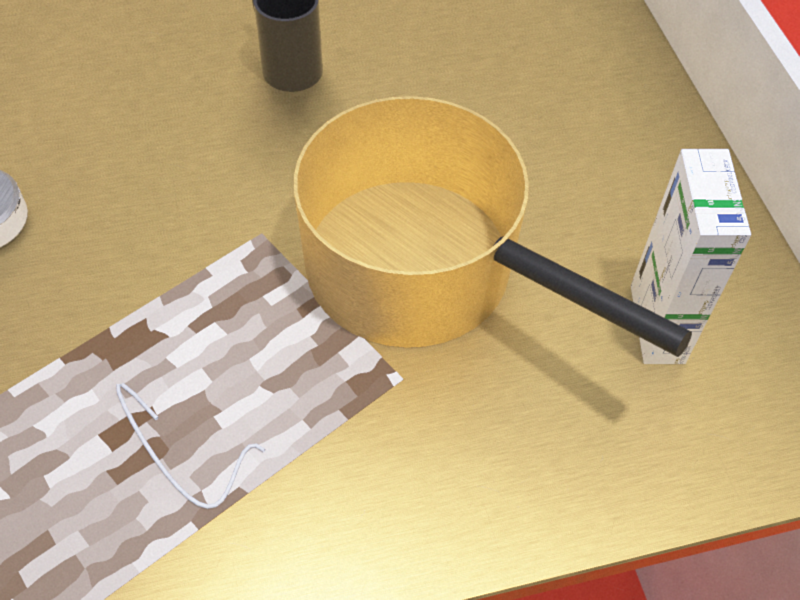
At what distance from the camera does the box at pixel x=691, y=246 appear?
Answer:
about 73.7 cm
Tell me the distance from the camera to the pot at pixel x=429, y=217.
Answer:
about 95.2 cm
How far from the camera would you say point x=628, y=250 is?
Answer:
about 94.1 cm
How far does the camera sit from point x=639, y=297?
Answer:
about 88.4 cm
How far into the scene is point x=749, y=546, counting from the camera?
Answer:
about 115.3 cm
